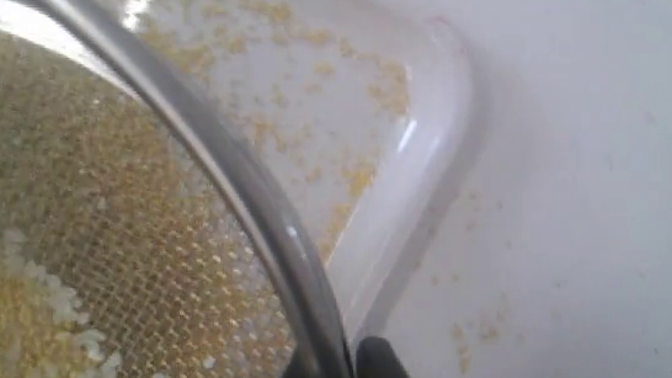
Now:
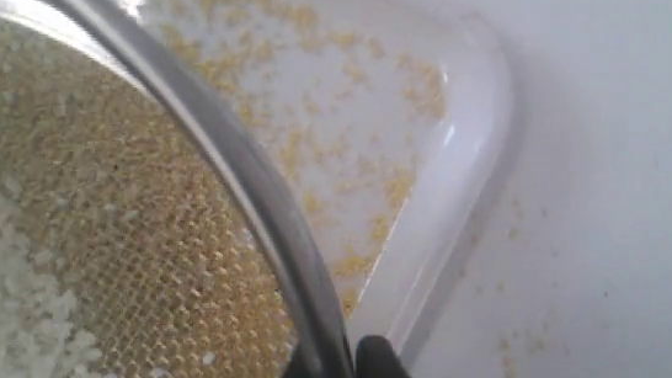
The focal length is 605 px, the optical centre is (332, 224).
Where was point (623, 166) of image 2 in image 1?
[572, 165]
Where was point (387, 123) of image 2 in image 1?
[352, 117]
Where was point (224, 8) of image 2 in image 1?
[202, 0]
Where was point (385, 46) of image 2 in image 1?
[353, 43]
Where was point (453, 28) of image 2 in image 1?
[416, 29]
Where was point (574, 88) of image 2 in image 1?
[527, 89]
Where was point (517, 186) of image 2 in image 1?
[474, 181]
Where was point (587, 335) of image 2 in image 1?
[537, 327]
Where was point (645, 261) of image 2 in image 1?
[592, 256]
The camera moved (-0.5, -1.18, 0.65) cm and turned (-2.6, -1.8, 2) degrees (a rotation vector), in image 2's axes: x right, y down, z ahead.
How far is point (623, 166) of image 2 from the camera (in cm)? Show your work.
Match in image 1: (572, 165)
Lens distortion: small
Corrected for the turn = (572, 165) rotated by (2.6, 1.8, -2) degrees = (593, 127)
Parallax in y = 127 − 166 = -39 px
Pixels from centre = 127 − 224 = -97 px
Depth = (focal length × move down − pixels from centre × move ahead) / parallax = (605 × (-1.18) − (-97) × 0.65) / (-39) = (-713.9 − (-63.05)) / (-39) = -650.85 / (-39) = 16.7 cm
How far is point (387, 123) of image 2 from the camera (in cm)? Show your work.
Match in image 1: (352, 117)
Lens distortion: small
Corrected for the turn = (352, 117) rotated by (2.6, 1.8, -2) degrees = (367, 87)
Parallax in y = 87 − 123 = -36 px
Pixels from centre = 87 − 224 = -137 px
Depth = (focal length × move down − pixels from centre × move ahead) / parallax = (605 × (-1.18) − (-137) × 0.65) / (-36) = (-713.9 − (-89.05)) / (-36) = -624.85 / (-36) = 17.4 cm
